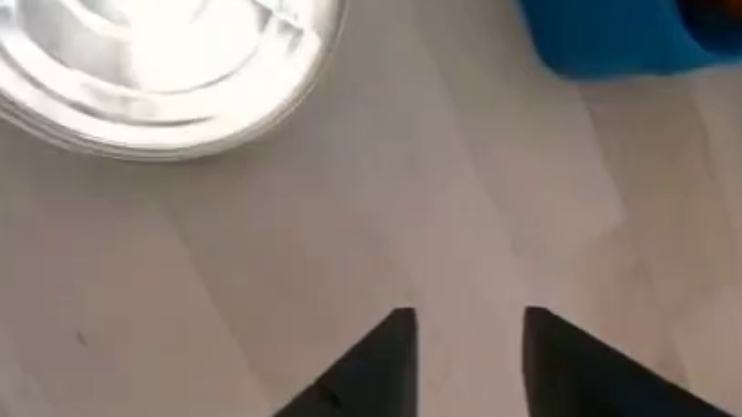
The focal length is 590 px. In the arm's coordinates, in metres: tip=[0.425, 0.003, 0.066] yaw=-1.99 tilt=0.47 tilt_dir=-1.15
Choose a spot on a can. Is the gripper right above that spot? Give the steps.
Can: pixel (141, 44)
Going straight down, the gripper lands at: (372, 289)
Offset right in the picture: about -0.065 m
Offset up in the picture: about 0.068 m
Picture right, in the arm's axes = (cos(yaw), sin(yaw)) = (cos(-1.99), sin(-1.99)) = (-0.407, -0.913)
Picture up, in the arm's axes = (-sin(yaw), cos(yaw)) = (0.913, -0.407)
Move = offset right * picture right + offset up * picture up = -0.065 * (-0.407, -0.913) + 0.068 * (0.913, -0.407) = (0.089, 0.032) m
Target = tip + move = (0.425, 0.003) + (0.089, 0.032) = (0.514, 0.035) m
Distance to move = sqrt(0.089^2 + 0.032^2) = 0.095 m
Lined up (within 0.02 m)? 0.095 >= 0.02, so no
